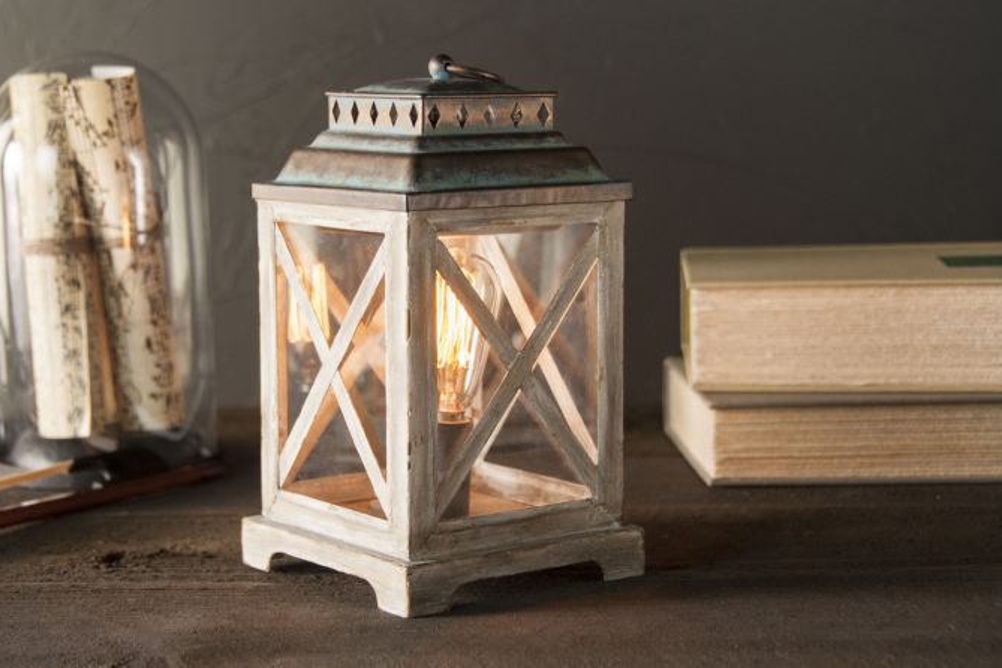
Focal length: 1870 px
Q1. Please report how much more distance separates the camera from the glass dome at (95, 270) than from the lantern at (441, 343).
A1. 163 mm

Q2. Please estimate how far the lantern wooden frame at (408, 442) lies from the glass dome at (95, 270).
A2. 276 mm

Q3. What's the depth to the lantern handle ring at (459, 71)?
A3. 790 mm

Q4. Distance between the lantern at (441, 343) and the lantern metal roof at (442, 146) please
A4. 91 mm

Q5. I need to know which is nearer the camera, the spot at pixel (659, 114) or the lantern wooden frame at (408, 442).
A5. the lantern wooden frame at (408, 442)

